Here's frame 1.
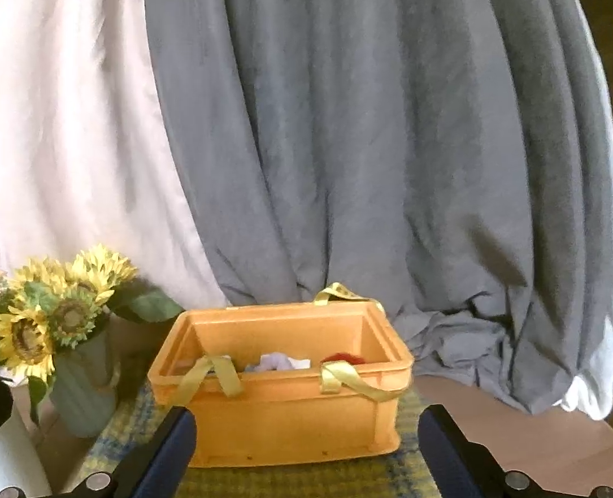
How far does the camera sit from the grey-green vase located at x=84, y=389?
Looking through the camera, the grey-green vase located at x=84, y=389 is about 14.8in away.
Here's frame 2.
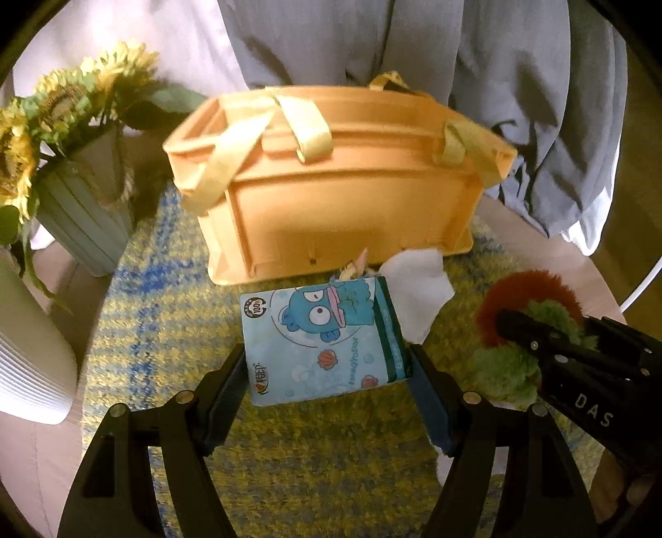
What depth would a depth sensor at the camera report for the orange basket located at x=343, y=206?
In this image, the depth of the orange basket located at x=343, y=206 is roughly 7.7in.
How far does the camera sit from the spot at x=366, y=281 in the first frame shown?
The spot at x=366, y=281 in the first frame shown lies at roughly 20.6in from the camera.
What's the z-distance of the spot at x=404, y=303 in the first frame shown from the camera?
From the look of it, the spot at x=404, y=303 in the first frame shown is 22.6in from the camera.
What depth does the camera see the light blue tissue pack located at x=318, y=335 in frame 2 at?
The distance from the camera to the light blue tissue pack located at x=318, y=335 in frame 2 comes out to 4.1in.
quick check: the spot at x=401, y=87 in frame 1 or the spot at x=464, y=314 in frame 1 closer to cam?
Measured from the camera, the closer of the spot at x=401, y=87 in frame 1 and the spot at x=464, y=314 in frame 1 is the spot at x=401, y=87 in frame 1.
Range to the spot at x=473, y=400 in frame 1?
From the look of it, the spot at x=473, y=400 in frame 1 is 18.9in from the camera.
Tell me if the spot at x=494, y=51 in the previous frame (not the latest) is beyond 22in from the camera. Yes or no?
No
